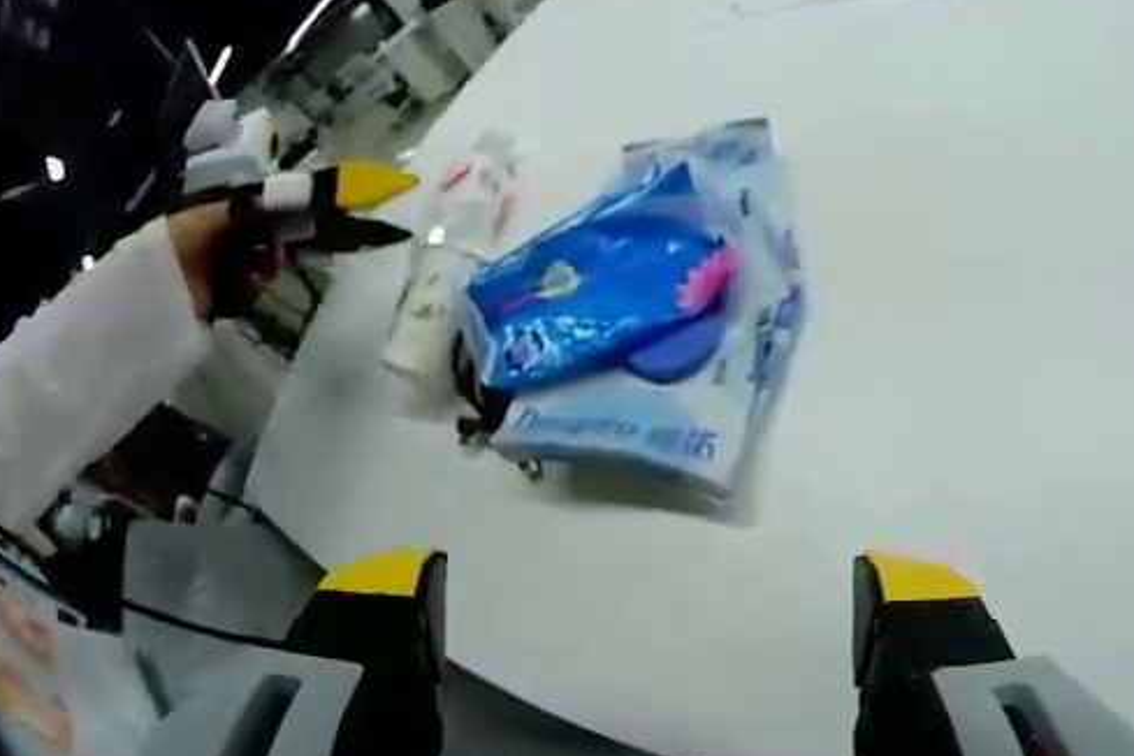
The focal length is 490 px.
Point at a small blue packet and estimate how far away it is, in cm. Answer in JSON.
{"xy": [627, 270], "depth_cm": 23.9}
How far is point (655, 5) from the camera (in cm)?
56.4
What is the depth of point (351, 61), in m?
3.602
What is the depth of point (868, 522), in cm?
15.8
